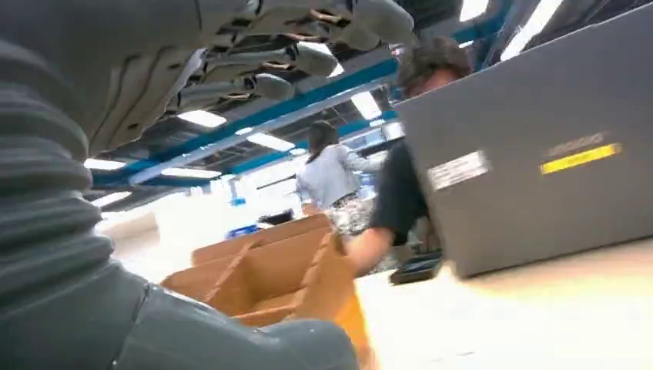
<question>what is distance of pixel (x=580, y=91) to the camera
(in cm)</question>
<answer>~36.3cm</answer>
